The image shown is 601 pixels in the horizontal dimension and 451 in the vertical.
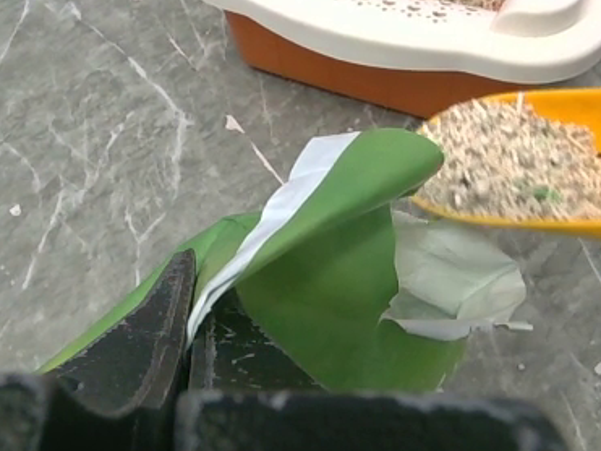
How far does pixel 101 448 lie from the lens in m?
0.044

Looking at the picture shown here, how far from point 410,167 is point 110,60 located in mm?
459

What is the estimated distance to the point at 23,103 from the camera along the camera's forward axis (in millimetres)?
512

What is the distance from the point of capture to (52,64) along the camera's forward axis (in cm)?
53.7

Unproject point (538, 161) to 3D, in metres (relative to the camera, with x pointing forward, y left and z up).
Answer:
(0.243, -0.087, 0.024)

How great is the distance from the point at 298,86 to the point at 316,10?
12.0cm

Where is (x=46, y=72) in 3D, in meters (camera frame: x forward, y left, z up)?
(0.531, 0.223, 0.135)

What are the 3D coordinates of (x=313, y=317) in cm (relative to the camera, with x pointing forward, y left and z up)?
(16.3, -0.3, -2.3)

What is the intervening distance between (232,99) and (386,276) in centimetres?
36.3

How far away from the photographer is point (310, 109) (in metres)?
0.499

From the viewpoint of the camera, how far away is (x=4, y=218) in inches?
17.67

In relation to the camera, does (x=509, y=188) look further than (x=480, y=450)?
Yes

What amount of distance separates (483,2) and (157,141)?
294mm

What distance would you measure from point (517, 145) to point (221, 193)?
0.832 feet

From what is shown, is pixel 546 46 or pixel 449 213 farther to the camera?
pixel 546 46

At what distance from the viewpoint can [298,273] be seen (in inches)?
6.07

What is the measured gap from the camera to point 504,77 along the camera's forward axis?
377 millimetres

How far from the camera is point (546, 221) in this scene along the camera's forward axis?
9.07 inches

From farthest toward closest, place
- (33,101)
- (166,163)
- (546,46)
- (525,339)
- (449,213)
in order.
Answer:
1. (33,101)
2. (166,163)
3. (525,339)
4. (546,46)
5. (449,213)

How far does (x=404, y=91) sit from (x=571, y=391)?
0.719ft

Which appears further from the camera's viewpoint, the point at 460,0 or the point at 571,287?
the point at 460,0

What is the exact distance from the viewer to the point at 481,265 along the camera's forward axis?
0.258 meters

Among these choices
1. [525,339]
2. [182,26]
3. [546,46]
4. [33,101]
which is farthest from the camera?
[182,26]
